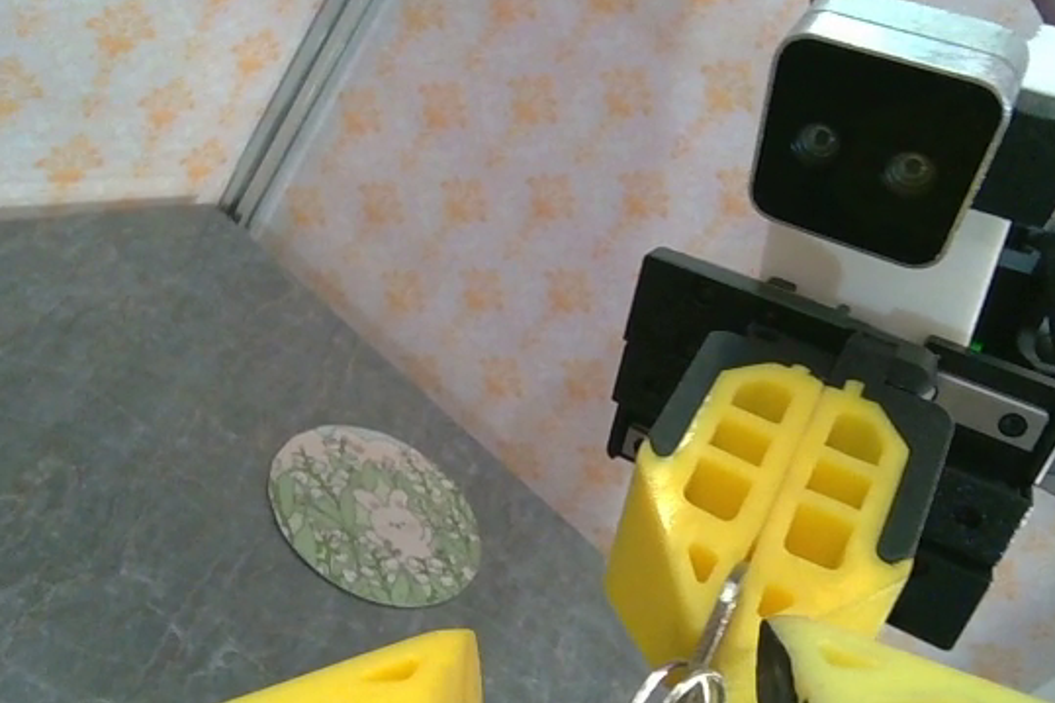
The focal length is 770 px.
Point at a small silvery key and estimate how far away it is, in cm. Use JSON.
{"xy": [721, 625], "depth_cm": 11.4}
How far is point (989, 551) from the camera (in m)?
0.175
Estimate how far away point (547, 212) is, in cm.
76.8
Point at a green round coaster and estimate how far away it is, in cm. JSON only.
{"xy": [374, 519], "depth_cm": 59.9}
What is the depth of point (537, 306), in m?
0.797
